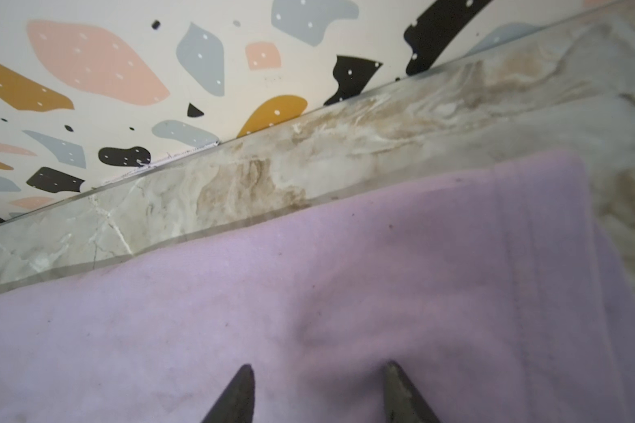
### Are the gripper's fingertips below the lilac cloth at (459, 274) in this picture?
yes

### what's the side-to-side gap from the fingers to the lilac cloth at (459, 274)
49 millimetres right

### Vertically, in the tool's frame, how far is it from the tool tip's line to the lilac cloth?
30 millimetres up

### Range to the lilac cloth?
94 millimetres

